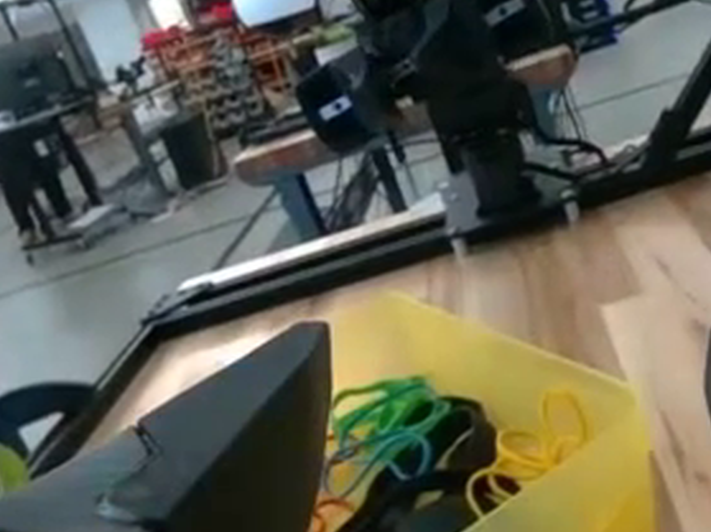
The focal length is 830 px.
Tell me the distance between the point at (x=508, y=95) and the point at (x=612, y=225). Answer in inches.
approx. 5.5 inches
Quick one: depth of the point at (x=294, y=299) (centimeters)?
approx. 81.4 centimeters
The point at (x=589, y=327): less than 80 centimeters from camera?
yes
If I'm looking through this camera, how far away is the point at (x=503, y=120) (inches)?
approx. 27.7 inches
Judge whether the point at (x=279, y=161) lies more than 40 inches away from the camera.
yes
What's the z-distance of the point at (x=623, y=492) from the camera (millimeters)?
approx. 325 millimeters
